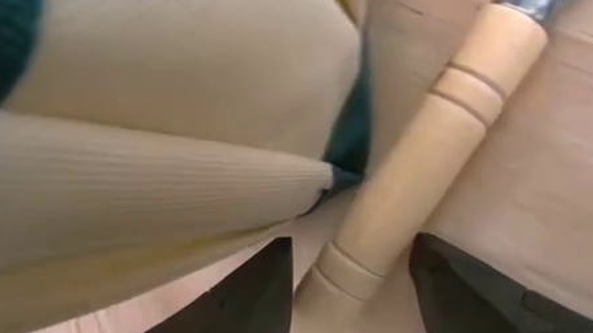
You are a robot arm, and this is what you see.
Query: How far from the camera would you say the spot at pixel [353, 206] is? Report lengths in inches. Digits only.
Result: 4.0
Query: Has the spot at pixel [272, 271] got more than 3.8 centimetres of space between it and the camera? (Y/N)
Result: Y.
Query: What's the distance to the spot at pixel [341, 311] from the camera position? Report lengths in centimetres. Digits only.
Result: 10.1
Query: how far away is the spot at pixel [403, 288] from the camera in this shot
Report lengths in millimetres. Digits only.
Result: 105
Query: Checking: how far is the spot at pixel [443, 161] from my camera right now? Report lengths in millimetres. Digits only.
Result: 93
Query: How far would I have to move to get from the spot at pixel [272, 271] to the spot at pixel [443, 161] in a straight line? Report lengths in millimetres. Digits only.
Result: 44
